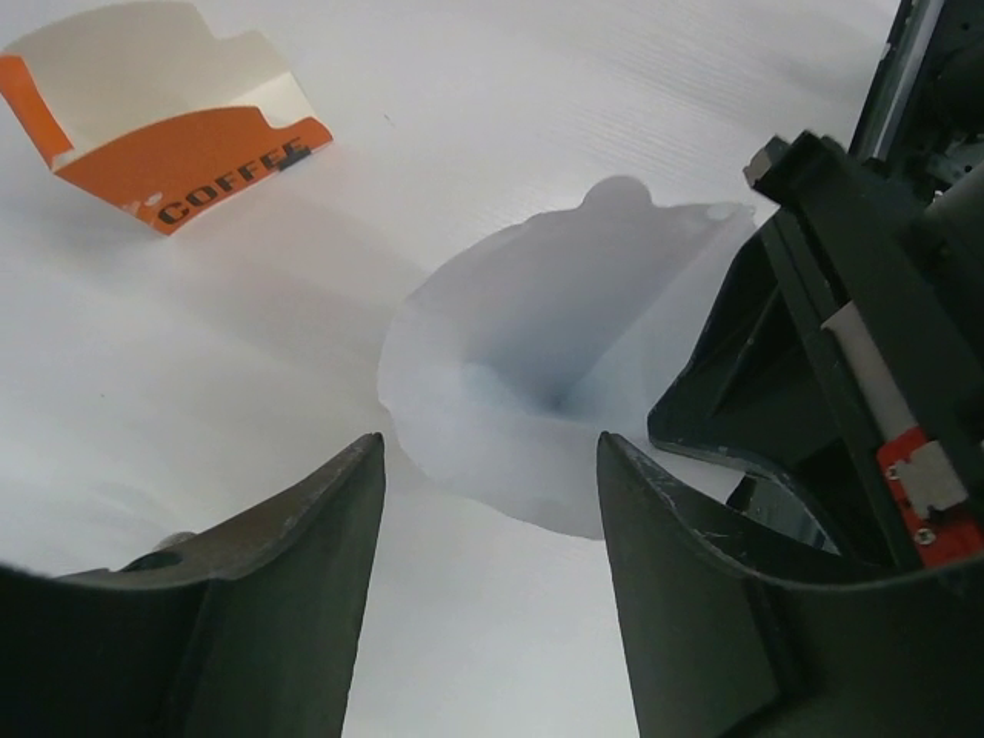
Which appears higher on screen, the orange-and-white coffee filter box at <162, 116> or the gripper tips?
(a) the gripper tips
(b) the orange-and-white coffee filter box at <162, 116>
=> b
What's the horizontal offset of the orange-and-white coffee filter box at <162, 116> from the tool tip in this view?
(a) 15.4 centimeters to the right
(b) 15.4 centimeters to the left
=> b
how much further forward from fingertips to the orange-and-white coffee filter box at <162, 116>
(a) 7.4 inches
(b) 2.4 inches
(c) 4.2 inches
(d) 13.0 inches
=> a
